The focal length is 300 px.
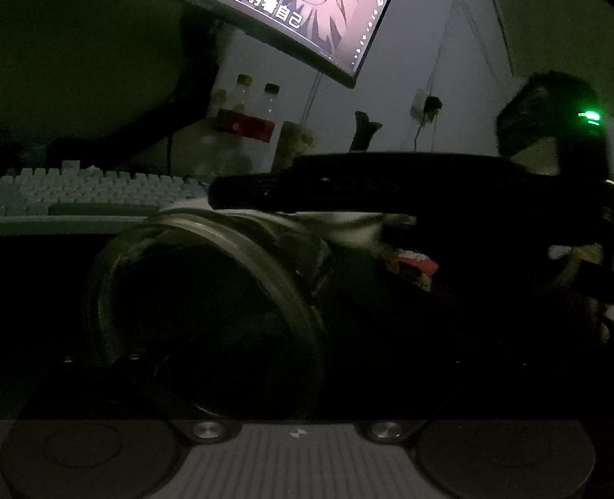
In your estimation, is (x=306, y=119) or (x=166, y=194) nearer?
(x=166, y=194)

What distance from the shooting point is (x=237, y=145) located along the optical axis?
1.965 feet

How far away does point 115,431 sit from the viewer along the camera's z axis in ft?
0.158

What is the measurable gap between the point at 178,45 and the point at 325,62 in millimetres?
280

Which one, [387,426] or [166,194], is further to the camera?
[166,194]

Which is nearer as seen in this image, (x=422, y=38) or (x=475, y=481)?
(x=475, y=481)

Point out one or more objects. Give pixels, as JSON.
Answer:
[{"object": "glass container", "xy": [203, 304]}]

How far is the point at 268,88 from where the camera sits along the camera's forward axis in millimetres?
555

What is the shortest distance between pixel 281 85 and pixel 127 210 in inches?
19.02

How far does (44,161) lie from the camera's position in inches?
11.05

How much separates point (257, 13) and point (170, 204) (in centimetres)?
25.0

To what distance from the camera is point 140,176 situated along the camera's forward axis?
346 millimetres

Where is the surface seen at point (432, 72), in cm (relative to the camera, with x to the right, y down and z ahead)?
(45.4, -63.6, 88.2)

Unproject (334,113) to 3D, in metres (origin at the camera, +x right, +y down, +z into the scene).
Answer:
(0.075, -0.359, 0.738)

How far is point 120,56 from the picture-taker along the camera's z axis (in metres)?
0.364

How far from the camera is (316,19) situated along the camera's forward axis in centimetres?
32.1

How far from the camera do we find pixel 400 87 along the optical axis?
0.835m

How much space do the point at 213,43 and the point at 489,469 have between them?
2.098ft
